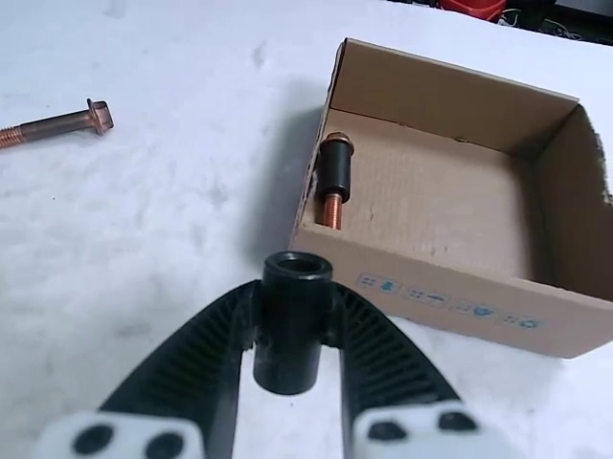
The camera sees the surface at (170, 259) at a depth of 20.0 centimetres.
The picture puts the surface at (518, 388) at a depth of 18.7 centimetres.
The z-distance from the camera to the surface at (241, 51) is 29.0 centimetres.
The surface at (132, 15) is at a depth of 29.1 centimetres.
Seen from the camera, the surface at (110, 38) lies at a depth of 27.6 centimetres.
